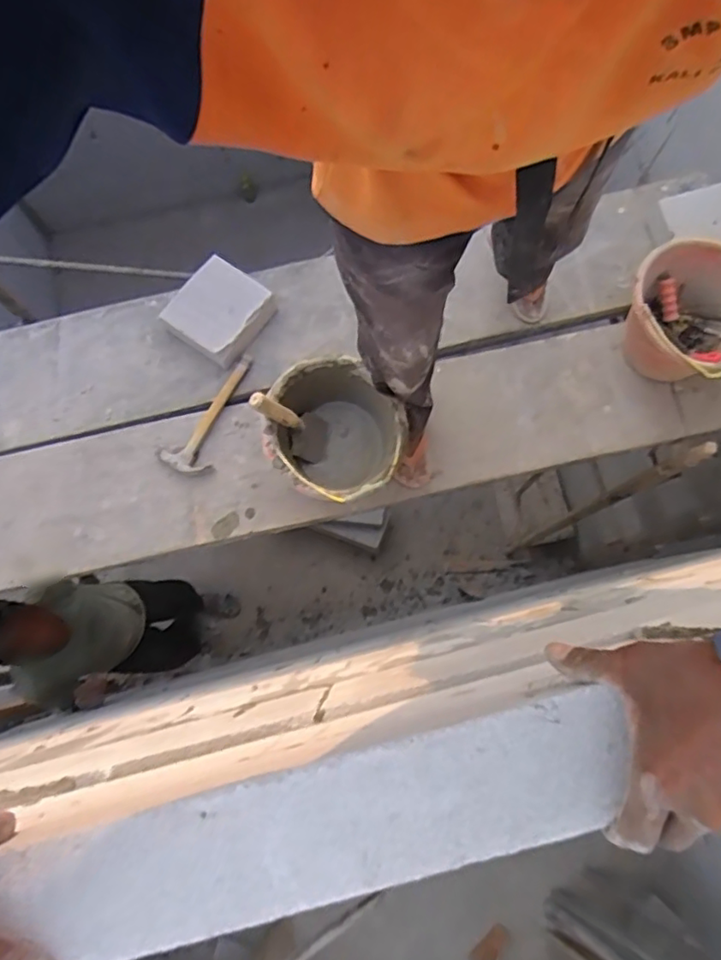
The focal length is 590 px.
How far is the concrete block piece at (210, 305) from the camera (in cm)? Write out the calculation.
Opposite edges: (249, 275), (193, 348)
Real span: about 21.5 cm
Apparent span = sqrt((249 - 193)^2 + (348 - 275)^2) = 92 px
Distance from the camera = focal length * real span / apparent span = 590 * 21.5 / 92 = 137.9 cm
